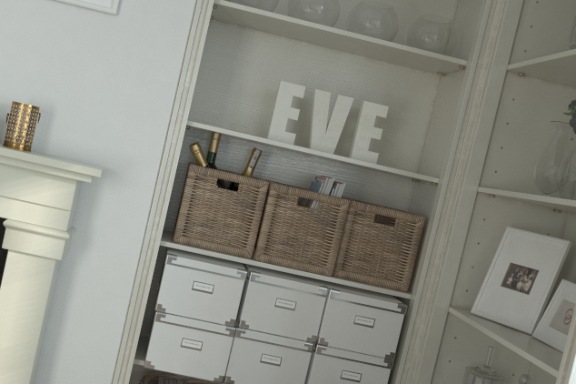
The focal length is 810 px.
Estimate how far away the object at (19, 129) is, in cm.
247.5
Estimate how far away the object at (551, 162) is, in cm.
256.3
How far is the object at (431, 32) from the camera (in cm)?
284.3
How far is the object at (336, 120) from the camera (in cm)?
280.8
